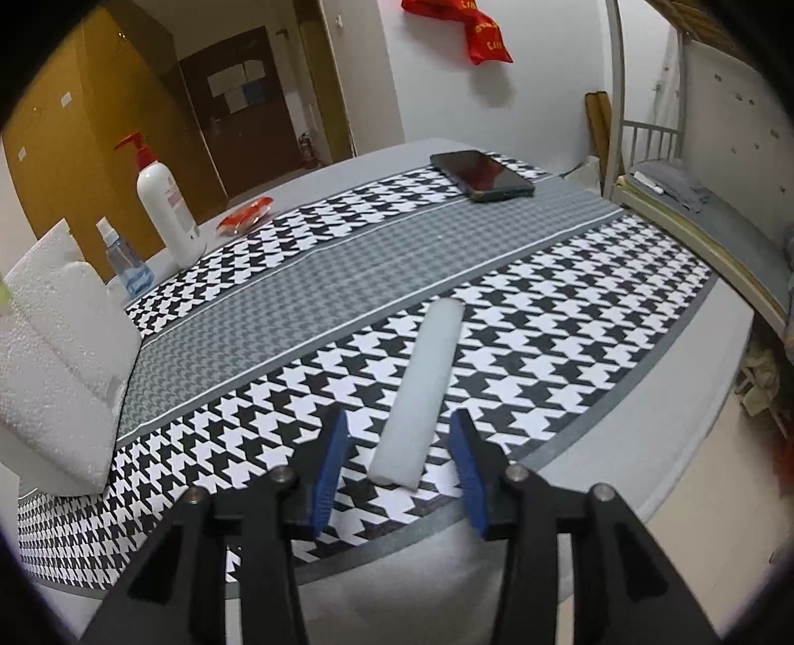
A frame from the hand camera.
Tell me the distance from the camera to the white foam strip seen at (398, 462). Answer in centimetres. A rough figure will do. 13 cm.
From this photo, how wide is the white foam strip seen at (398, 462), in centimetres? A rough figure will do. 2 cm.
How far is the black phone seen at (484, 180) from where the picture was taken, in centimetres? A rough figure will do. 29 cm.
